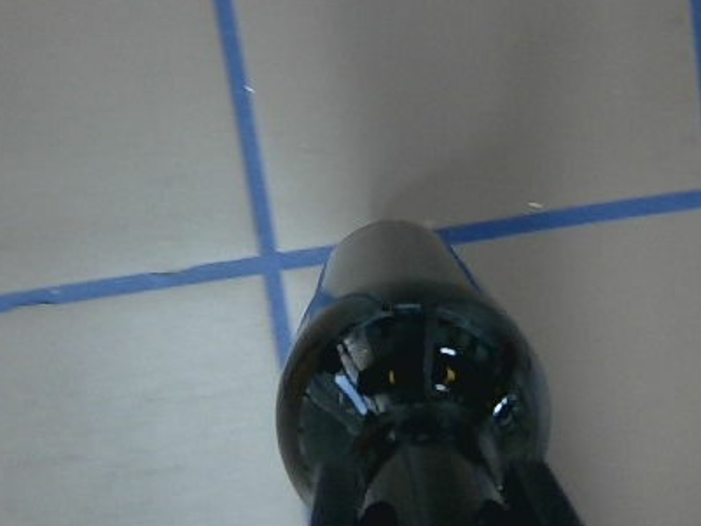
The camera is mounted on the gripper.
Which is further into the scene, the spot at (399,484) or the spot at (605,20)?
the spot at (605,20)
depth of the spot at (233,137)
17.1in
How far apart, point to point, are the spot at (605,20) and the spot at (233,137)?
8.1in
